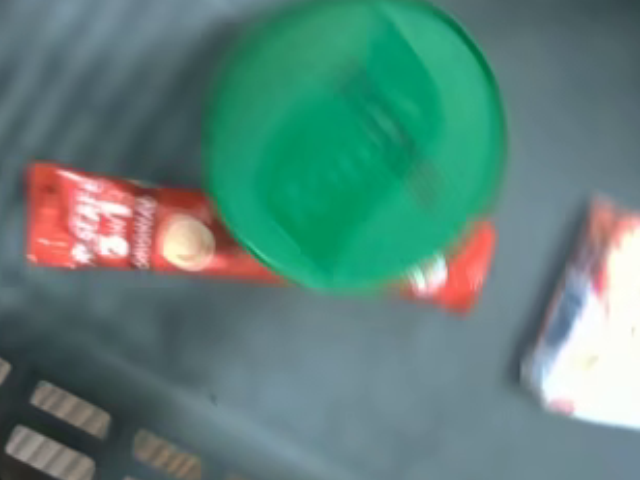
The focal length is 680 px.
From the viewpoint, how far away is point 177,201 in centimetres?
21.6

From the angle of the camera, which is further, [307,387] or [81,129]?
[307,387]

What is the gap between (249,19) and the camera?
21.3cm

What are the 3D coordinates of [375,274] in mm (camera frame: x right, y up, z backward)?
(13, -8, -152)

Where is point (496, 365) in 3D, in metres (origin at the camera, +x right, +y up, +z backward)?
(0.069, -0.049, -0.259)

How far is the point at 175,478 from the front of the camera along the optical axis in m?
0.222

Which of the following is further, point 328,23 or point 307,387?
point 307,387

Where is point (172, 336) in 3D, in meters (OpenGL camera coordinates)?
(-0.052, -0.034, -0.238)

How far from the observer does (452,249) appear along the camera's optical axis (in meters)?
0.154

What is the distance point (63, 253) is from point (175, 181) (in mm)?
43

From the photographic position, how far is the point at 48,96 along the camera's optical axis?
8.30 inches

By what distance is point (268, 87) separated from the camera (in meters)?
0.139

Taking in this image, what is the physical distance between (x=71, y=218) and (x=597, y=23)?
7.26 inches

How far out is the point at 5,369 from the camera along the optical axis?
21.3 centimetres

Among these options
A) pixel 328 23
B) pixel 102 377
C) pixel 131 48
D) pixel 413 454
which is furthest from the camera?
pixel 413 454

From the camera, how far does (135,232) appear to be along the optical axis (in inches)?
8.50

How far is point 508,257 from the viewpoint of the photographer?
24.7 cm

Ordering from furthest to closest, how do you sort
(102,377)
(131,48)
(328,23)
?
1. (102,377)
2. (131,48)
3. (328,23)

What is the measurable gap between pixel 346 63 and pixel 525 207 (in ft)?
0.417

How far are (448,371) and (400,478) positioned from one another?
0.164ft

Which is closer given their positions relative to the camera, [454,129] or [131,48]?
[454,129]

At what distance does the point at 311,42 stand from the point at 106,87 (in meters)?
0.100

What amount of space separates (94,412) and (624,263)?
18.9cm
